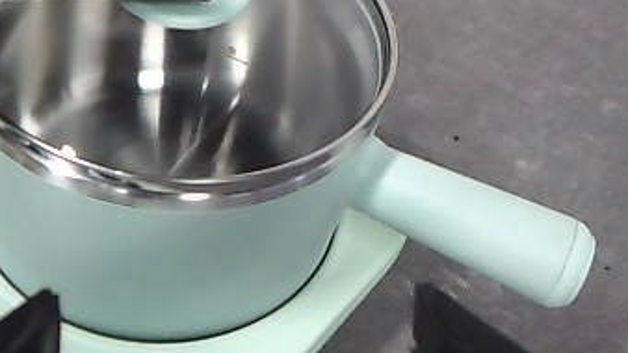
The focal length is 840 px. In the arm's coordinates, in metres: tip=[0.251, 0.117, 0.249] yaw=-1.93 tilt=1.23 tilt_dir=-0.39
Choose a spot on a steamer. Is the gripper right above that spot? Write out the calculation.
Steamer: at (166, 229)
Going straight down, the gripper lands: below the picture
Error right in the picture ≈ -0.013 m
Error up in the picture ≈ 0.097 m
Picture right, in the arm's axes = (cos(yaw), sin(yaw)) = (cos(-1.93), sin(-1.93)) = (-0.352, -0.936)
Picture up, in the arm's axes = (-sin(yaw), cos(yaw)) = (0.936, -0.352)
Move = error right * picture right + error up * picture up = -0.013 * (-0.352, -0.936) + 0.097 * (0.936, -0.352) = (0.095, -0.022) m
New position = tip + move = (0.251, 0.117) + (0.095, -0.022) = (0.346, 0.095) m
Length of the move = sqrt(0.095^2 + (-0.022)^2) = 0.098 m
Lined up (within 0.02 m)? 0.098 >= 0.02, so no
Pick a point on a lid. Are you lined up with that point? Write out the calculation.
Lid: at (277, 34)
Going straight down, the gripper lands: below the picture
Error right in the picture ≈ 0.024 m
Error up in the picture ≈ 0.192 m
Picture right, in the arm's axes = (cos(yaw), sin(yaw)) = (cos(-1.93), sin(-1.93)) = (-0.352, -0.936)
Picture up, in the arm's axes = (-sin(yaw), cos(yaw)) = (0.936, -0.352)
Move = error right * picture right + error up * picture up = 0.024 * (-0.352, -0.936) + 0.192 * (0.936, -0.352) = (0.171, -0.090) m
New position = tip + move = (0.251, 0.117) + (0.171, -0.090) = (0.422, 0.027) m
Length of the move = sqrt(0.171^2 + (-0.090)^2) = 0.193 m
Lined up (within 0.02 m)? 0.193 >= 0.02, so no
